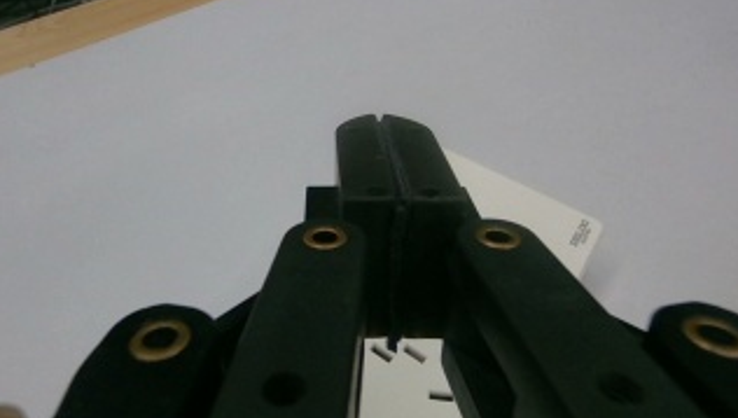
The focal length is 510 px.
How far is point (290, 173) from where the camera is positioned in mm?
265

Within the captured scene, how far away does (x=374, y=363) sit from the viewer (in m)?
0.17

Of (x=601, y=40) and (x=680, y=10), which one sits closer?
(x=601, y=40)

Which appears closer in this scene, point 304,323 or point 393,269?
point 304,323

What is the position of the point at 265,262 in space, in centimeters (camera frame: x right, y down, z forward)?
(-4.7, 2.4, 23.0)

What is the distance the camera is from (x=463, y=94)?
30.8 centimetres

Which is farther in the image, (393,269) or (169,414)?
(393,269)

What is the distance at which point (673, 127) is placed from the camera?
289 millimetres

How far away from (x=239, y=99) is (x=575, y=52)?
0.22 m

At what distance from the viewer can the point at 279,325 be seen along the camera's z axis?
6.1 cm

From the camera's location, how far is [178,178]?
26.3 centimetres

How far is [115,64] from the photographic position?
13.05 inches

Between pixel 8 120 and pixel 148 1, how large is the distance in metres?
0.18

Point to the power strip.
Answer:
(503,209)

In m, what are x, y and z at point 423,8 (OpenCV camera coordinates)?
(0.041, -0.151, 0.377)

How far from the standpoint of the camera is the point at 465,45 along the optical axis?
344 mm

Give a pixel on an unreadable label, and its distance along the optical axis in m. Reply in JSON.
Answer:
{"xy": [580, 232], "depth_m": 0.211}

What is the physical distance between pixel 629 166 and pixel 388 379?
0.18m

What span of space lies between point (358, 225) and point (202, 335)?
0.108 feet
